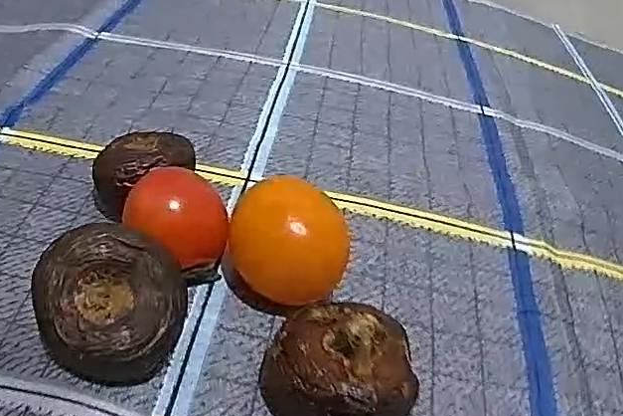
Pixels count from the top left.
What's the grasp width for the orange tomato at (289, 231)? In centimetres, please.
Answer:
Around 3.5 cm
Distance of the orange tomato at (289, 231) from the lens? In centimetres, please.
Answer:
Around 16.4 cm
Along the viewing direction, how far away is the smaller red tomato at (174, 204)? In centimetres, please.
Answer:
Around 16.9 cm
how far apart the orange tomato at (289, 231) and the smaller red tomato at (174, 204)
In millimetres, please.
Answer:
Around 33 mm
